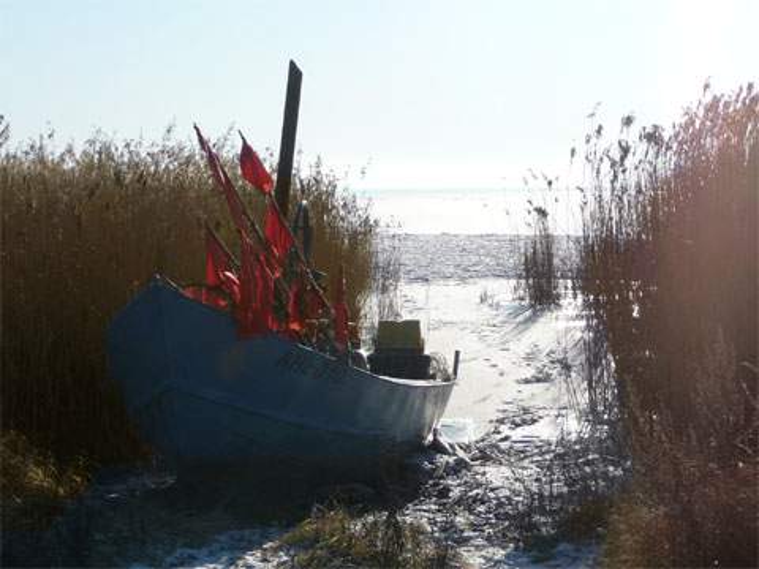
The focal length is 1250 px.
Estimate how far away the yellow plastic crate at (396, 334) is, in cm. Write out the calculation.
Edge pixels: (374, 340), (424, 341)
Physical size ~ 37.5 cm
Apparent size = sqrt((424 - 374)**2 + (341 - 340)**2) = 50 px
Depth = focal length * physical size / apparent size = 1250 * 37.5 / 50 = 937.5 cm
